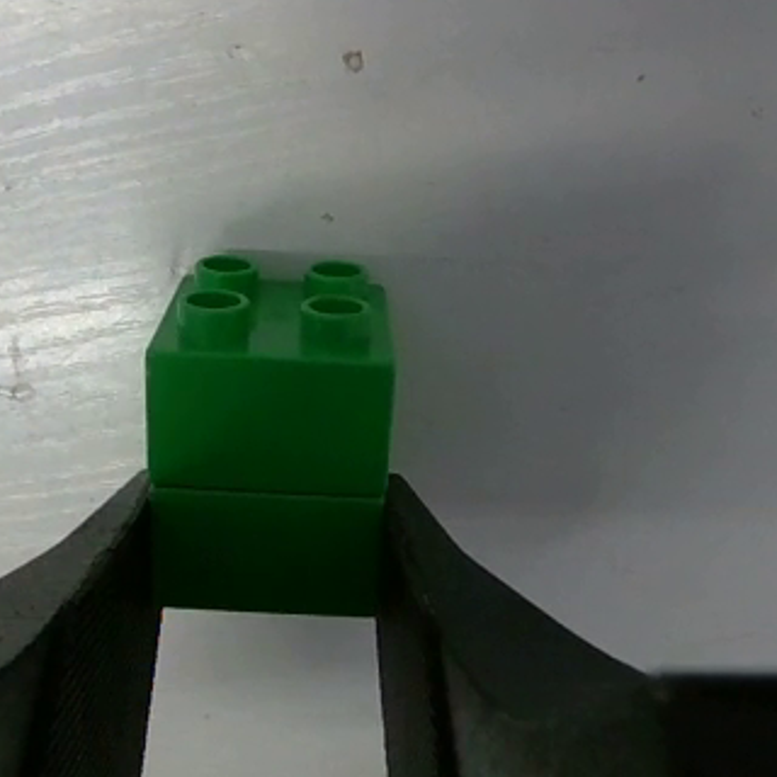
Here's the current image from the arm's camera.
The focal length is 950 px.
Based on the photo, is the small green lego seen at (270, 377) too wide to grip with fingers that open to 10 mm? Yes or no?
yes

State which way the green block seen at (231, 552) must move sideways for it to be horizontally centred in the photo.
right

Move the small green lego seen at (270, 377), not the camera: which way, horizontally, gets it centred in the image?
right

Which way in the image, up or down, should the robot move the green block seen at (231, 552) to put it at the small green lego seen at (270, 377)?
up

